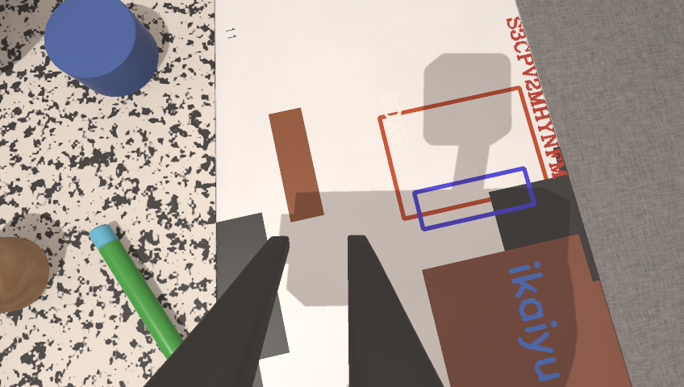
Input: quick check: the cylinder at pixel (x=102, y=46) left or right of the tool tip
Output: Left.
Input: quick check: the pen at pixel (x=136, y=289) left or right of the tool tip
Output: Left.
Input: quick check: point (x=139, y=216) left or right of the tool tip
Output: Left.
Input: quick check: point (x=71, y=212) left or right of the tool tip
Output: Left.
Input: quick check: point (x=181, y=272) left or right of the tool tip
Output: Left.
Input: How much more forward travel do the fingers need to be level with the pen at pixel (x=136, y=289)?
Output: ~4.1 centimeters.
